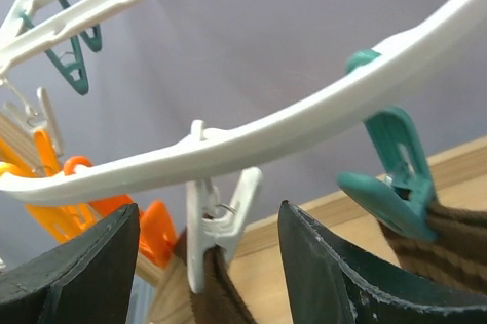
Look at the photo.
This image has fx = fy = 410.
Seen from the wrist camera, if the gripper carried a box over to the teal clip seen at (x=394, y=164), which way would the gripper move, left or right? Right.
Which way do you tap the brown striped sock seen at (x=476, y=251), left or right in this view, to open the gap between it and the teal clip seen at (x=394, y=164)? Right.
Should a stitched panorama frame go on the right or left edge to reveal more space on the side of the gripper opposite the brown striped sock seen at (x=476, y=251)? Left.
